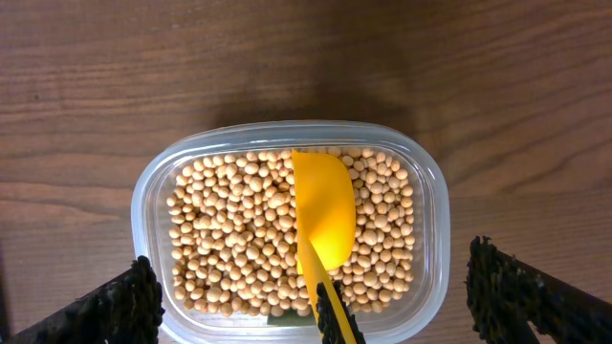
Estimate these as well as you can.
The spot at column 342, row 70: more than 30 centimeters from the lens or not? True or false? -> False.
